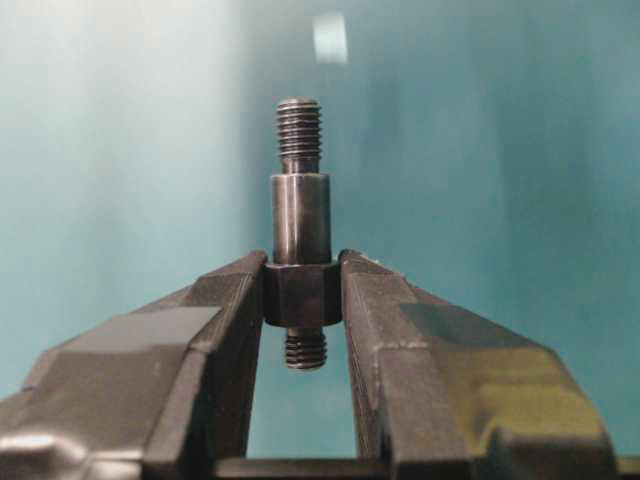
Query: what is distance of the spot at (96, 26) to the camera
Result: Approx. 0.253 m.
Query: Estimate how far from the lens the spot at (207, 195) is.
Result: Approx. 0.243 m.
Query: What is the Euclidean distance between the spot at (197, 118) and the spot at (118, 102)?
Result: Approx. 0.031 m.
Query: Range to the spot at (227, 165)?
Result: Approx. 0.246 m.
